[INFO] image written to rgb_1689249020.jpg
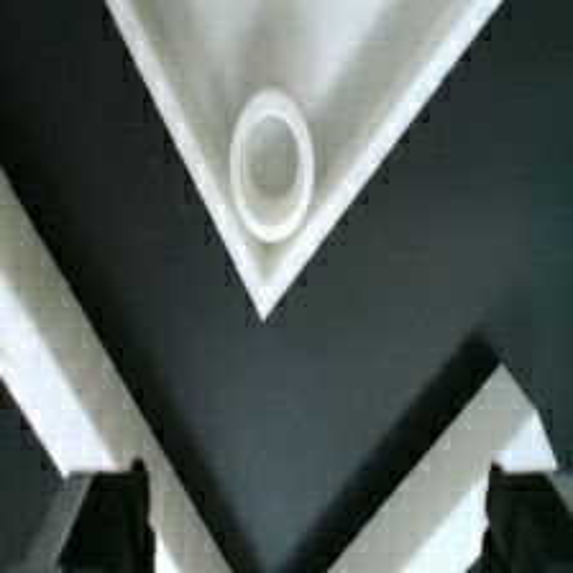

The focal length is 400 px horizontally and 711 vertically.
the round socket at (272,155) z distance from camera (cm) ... 18
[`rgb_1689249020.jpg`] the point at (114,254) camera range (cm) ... 18
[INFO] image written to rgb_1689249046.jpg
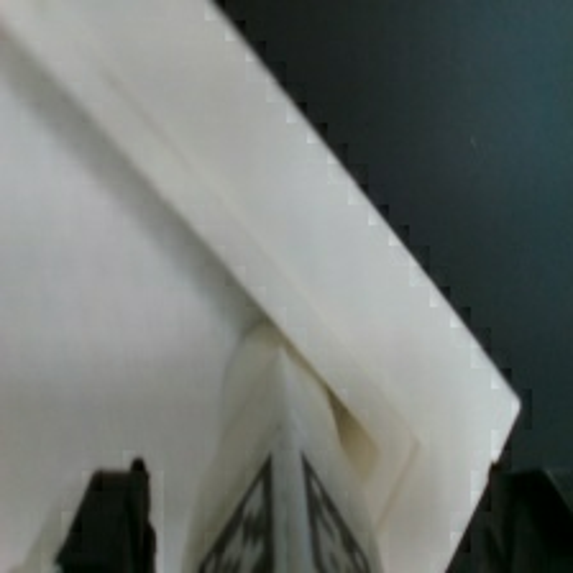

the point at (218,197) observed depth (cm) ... 10
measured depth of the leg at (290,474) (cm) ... 7
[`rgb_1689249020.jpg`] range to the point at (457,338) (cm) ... 20
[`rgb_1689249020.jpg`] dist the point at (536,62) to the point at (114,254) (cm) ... 19
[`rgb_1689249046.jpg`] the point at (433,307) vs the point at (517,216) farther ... point at (517,216)
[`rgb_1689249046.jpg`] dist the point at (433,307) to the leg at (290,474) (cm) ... 5
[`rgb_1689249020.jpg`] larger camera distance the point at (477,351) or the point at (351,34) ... point at (477,351)
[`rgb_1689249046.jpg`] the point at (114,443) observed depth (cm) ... 13
